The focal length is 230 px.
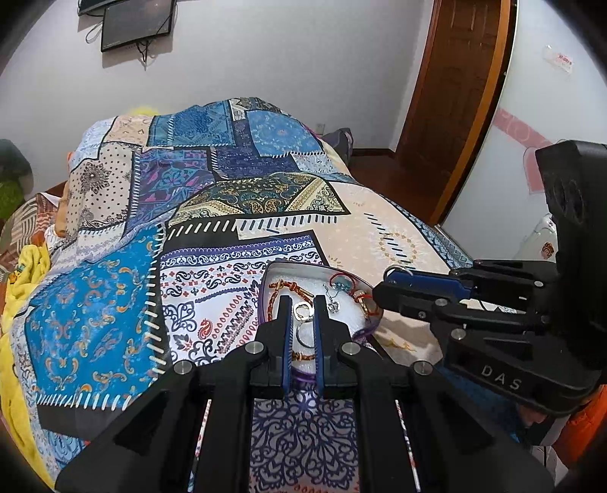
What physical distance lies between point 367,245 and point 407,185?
1.767 m

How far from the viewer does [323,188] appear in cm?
34.2

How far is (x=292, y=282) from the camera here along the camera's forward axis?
0.187 metres

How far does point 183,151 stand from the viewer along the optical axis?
47.9cm

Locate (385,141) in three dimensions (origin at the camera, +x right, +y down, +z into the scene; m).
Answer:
(0.785, -0.995, 1.997)

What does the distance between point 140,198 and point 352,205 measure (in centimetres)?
41.3

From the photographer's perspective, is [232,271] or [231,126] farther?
[231,126]

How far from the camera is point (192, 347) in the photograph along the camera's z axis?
0.157 m

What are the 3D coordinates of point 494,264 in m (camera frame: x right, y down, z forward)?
(0.140, 0.015, 0.129)

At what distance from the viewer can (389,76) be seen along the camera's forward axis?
1.449 m

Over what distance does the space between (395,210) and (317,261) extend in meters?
0.182

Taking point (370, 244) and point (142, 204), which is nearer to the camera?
point (370, 244)

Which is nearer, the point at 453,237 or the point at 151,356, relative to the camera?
the point at 151,356

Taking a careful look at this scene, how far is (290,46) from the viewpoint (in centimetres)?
103.4

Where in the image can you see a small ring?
(301,311)

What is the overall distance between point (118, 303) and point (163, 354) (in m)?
0.077

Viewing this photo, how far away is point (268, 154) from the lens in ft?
1.904

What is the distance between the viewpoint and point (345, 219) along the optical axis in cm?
31.0
